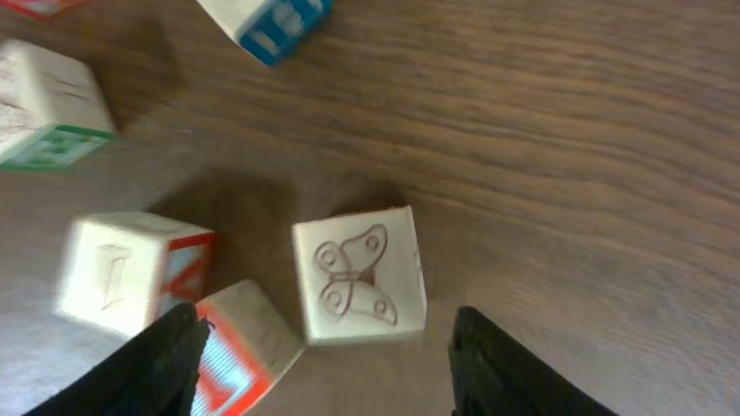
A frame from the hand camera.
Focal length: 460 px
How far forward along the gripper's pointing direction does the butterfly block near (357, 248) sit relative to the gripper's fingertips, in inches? 0.9 in forward.
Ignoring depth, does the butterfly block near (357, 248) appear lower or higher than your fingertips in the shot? Higher.
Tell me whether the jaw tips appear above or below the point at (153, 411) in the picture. Above.
